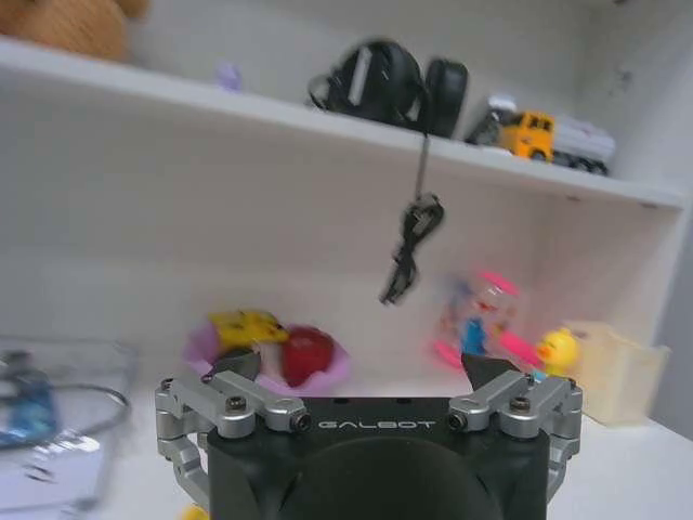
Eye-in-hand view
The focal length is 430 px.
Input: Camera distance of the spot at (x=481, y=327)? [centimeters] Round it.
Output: 70 centimeters.
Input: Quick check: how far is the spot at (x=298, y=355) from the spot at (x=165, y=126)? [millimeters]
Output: It comes to 349 millimeters.
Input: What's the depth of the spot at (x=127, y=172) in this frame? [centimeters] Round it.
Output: About 55 centimeters.
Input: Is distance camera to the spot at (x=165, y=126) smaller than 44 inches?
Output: yes
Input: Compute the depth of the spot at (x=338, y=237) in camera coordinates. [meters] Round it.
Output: Depth: 0.68 meters.
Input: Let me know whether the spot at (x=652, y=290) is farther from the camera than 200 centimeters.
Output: no
